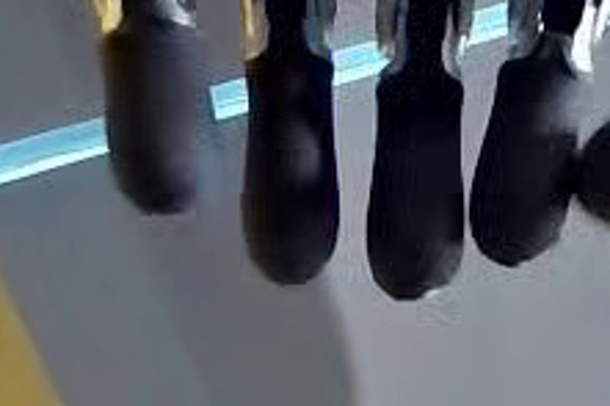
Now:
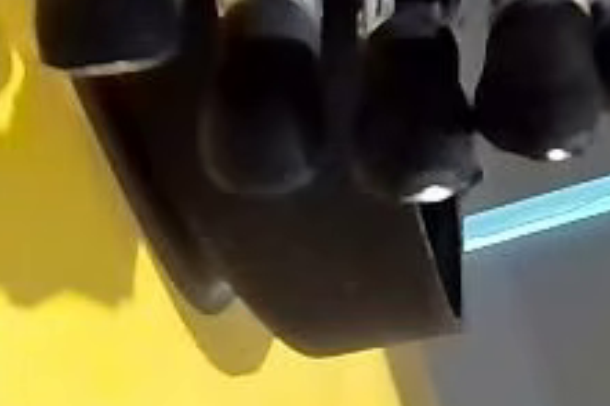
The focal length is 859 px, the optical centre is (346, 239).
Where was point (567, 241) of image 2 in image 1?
hidden
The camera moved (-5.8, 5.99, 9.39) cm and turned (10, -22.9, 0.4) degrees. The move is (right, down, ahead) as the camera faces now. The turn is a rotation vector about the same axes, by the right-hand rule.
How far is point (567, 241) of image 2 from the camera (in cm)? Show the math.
Same point in image 1: hidden, so can't triangulate
Depth by eye ≈ 79.4 cm
